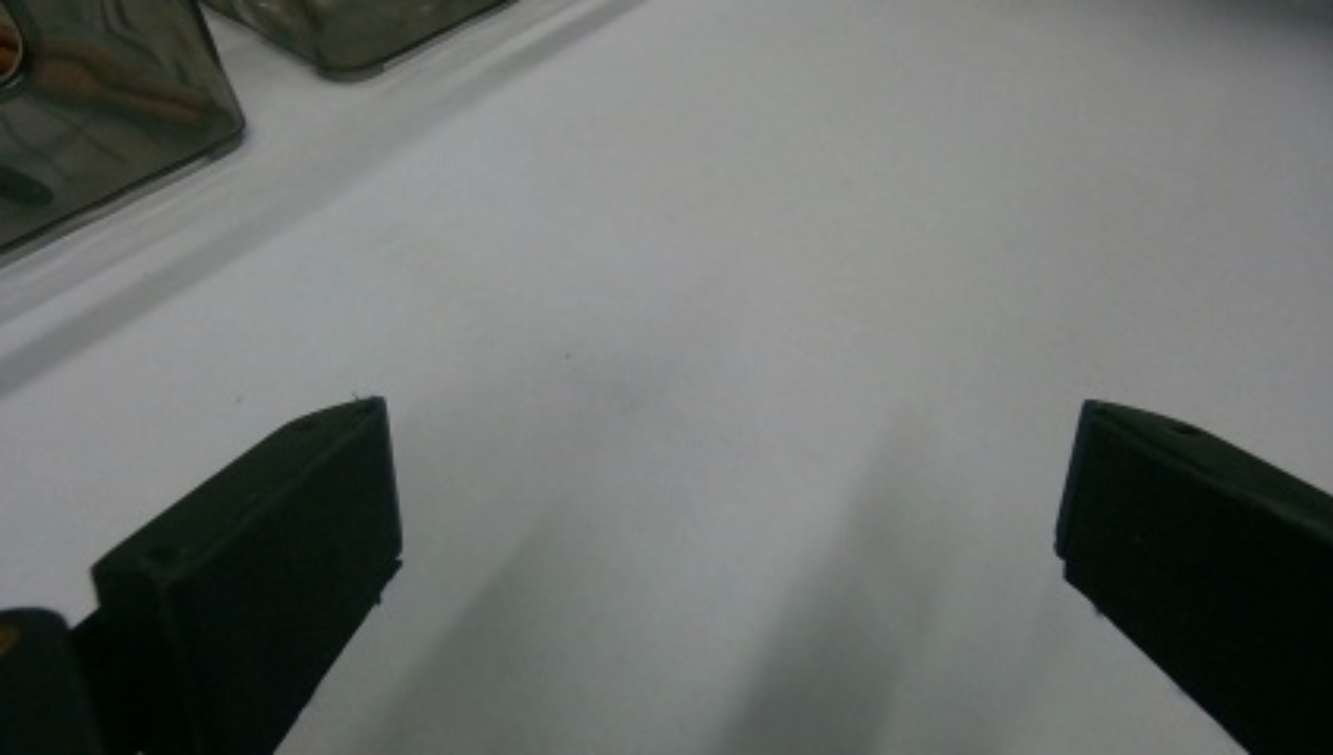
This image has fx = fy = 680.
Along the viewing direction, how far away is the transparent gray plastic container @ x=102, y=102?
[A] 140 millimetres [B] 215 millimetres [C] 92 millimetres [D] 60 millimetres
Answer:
[A] 140 millimetres
